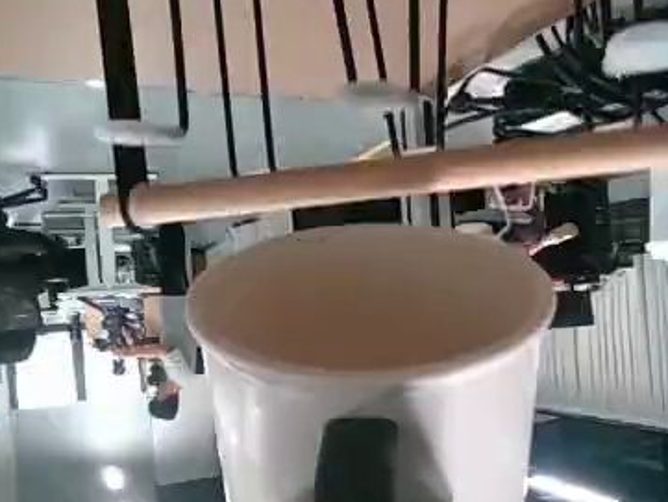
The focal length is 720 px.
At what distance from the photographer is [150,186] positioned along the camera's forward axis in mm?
276

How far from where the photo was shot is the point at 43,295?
212.26 inches

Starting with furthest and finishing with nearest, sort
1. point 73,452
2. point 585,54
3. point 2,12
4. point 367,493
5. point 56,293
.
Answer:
point 73,452
point 56,293
point 585,54
point 2,12
point 367,493

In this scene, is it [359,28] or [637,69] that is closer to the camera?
[637,69]

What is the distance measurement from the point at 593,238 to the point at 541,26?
5016 millimetres

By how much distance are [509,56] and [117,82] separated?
1.478 ft

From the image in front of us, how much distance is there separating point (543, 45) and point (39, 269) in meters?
4.968

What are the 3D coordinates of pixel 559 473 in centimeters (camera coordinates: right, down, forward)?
(211.3, 207.9, 637.3)

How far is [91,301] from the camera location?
5.018m

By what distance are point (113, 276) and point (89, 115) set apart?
1.777 metres

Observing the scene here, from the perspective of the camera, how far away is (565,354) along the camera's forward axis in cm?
624.8

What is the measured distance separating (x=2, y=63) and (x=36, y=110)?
9.707ft

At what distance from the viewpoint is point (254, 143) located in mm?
4016

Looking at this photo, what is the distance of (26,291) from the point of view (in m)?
5.017

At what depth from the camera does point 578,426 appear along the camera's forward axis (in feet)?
21.071

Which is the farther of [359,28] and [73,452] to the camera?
[73,452]

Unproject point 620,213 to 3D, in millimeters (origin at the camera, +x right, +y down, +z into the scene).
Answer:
(2240, -293, 5441)

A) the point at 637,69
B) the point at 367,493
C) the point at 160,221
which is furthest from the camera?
the point at 160,221

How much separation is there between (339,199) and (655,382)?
257.66 inches

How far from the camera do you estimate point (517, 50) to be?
63.2 cm

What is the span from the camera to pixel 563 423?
6450 millimetres

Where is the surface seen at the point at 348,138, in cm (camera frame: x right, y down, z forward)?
(8.9, -59.9, 394.1)

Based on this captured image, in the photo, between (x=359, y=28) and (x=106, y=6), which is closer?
(x=106, y=6)
